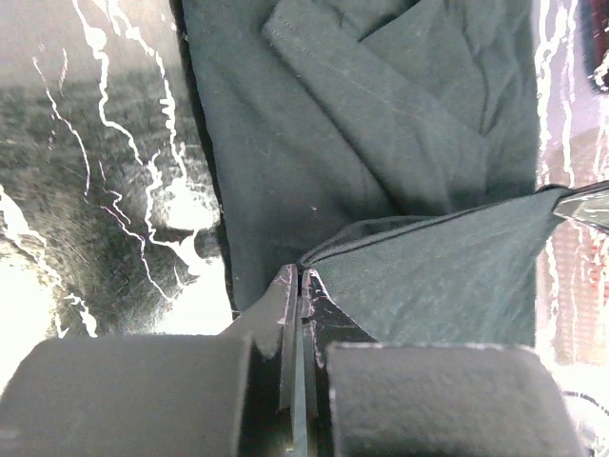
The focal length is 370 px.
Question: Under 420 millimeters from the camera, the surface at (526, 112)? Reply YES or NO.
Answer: YES

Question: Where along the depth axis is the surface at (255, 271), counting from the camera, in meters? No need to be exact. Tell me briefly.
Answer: Seen from the camera, the surface at (255, 271) lies at a depth of 0.20 meters.

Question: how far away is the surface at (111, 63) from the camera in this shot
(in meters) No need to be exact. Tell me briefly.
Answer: In this image, the depth of the surface at (111, 63) is roughly 0.15 meters.

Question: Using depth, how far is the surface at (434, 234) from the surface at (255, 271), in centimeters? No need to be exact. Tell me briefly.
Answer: Measured point to point, the surface at (434, 234) and the surface at (255, 271) are 12 centimeters apart.

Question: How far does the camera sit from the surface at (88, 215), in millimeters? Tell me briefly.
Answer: Looking through the camera, the surface at (88, 215) is about 157 millimeters away.

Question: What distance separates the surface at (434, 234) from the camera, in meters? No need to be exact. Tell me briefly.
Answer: The camera is separated from the surface at (434, 234) by 0.23 meters.

